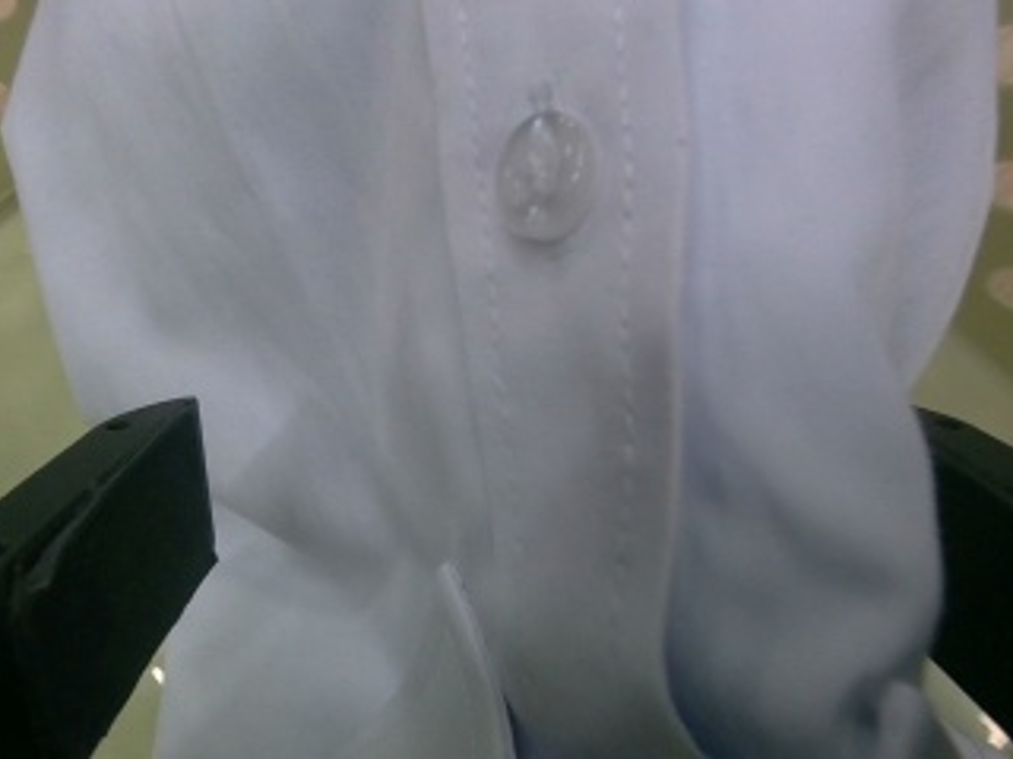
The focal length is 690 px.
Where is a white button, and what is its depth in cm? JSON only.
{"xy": [546, 172], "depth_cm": 5.4}
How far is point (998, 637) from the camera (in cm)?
6.6
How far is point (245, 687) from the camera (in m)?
0.11
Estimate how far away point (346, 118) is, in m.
0.08
